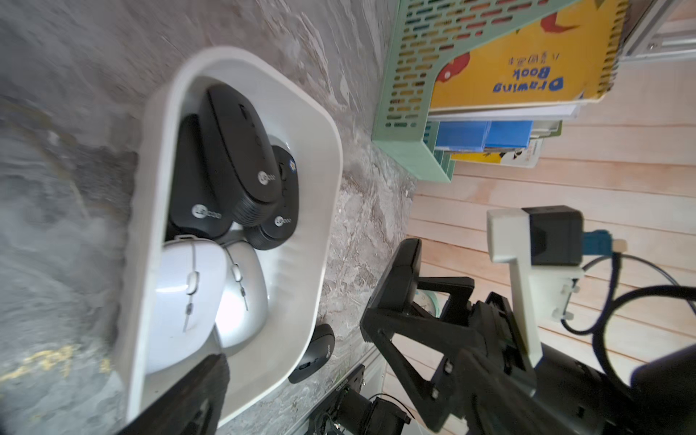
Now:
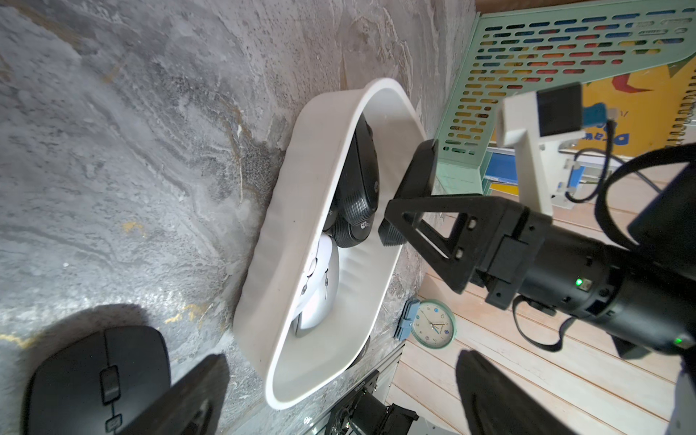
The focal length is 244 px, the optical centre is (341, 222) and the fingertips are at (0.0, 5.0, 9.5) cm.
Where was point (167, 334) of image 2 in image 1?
[10, 393]
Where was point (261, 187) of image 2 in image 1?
[118, 201]
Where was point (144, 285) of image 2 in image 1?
out of view
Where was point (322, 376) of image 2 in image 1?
[246, 398]
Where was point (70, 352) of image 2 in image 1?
out of view
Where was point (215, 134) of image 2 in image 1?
[9, 146]
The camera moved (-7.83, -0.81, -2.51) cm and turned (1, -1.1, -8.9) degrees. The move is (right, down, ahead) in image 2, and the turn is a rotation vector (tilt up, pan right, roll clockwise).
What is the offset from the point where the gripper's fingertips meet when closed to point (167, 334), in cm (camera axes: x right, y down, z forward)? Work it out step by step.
In image 1: (10, 393)
Lens distortion: small
With the camera's turn undone = (10, 393) rotated by (-1, 1.1, 8.9) degrees = (-3, 342)
Parallax in x = -3 - 167 = -170 px
Pixels from centre = -3 - 341 = -344 px
Depth = (focal length · move right - pixels from centre · move ahead) / parallax = (244 · (-7.83) - (-344) · (-2.51)) / (-170) = (-1910.52 - 863.44) / (-170) = -2773.96 / (-170) = 16.3 cm
Right of the camera ≈ -11.6 cm
Down from the camera ≈ 7.0 cm
Offset = (right, down, depth) - fingertips = (-11.6, 7.0, 16.3) - (0.0, 5.0, 9.5) = (-11.6, 2.0, 6.8) cm
If I closed now, would that point be between the fingertips? no
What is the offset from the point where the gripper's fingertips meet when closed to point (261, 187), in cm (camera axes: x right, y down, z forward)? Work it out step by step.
In image 1: (118, 201)
Lens distortion: small
With the camera's turn undone = (118, 201) rotated by (-1, 1.1, 8.9) degrees = (132, 172)
Parallax in x = 132 - 261 = -129 px
Pixels from centre = 132 - 341 = -209 px
Depth = (focal length · move right - pixels from centre · move ahead) / parallax = (244 · (-7.83) - (-209) · (-2.51)) / (-129) = (-1910.52 - 524.59) / (-129) = -2435.11 / (-129) = 18.9 cm
Right of the camera ≈ -6.2 cm
Down from the camera ≈ -2.5 cm
Offset = (right, down, depth) - fingertips = (-6.2, -2.5, 18.9) - (0.0, 5.0, 9.5) = (-6.2, -7.5, 9.4) cm
If I closed now, would that point be between the fingertips? no
